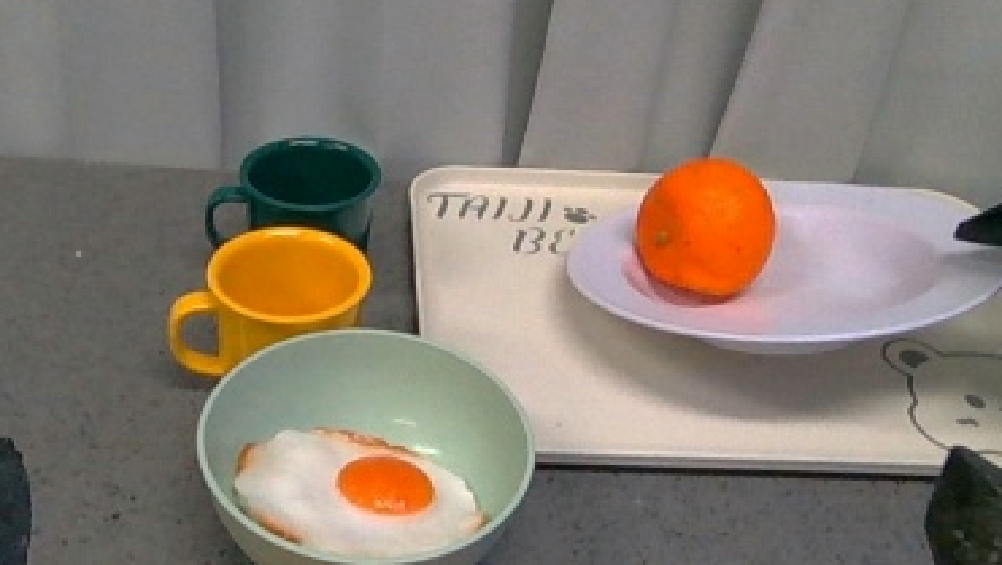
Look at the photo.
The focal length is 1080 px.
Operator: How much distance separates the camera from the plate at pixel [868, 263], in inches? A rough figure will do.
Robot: Approximately 24 in
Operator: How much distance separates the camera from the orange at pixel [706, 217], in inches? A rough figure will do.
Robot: Approximately 22 in
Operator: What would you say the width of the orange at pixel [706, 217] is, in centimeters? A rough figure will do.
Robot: Approximately 7 cm
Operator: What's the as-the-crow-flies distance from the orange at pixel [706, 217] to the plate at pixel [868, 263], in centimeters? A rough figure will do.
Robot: Approximately 13 cm
